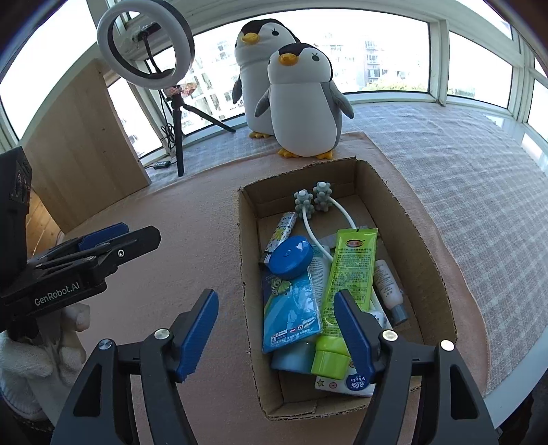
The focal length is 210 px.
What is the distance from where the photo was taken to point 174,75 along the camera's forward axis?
0.279 m

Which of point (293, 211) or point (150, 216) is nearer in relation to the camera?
point (293, 211)

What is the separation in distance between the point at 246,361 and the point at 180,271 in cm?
16.7

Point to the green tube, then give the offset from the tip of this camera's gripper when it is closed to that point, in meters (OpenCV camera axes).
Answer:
(346, 277), offset (0.064, 0.000, 0.055)

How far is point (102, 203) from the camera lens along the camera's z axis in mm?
491

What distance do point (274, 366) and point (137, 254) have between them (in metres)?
0.146

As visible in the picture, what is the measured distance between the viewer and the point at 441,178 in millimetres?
281

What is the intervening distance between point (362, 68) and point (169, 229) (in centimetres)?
67.6

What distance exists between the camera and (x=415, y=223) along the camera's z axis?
0.246m

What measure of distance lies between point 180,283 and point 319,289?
0.199 meters

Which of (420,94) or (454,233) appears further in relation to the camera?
(420,94)

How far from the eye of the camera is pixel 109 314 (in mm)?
276

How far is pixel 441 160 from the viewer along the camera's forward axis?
0.998ft

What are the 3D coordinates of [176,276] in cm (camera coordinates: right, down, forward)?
(-14.8, 5.8, 28.9)

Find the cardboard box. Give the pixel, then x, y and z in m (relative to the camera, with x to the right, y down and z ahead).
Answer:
(411, 246), at (0.138, 0.009, 0.182)

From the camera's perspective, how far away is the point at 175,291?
275mm

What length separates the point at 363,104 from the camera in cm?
48.8

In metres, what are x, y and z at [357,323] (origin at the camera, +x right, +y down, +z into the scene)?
(0.035, 0.037, 0.081)

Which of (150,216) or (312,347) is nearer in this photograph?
(312,347)
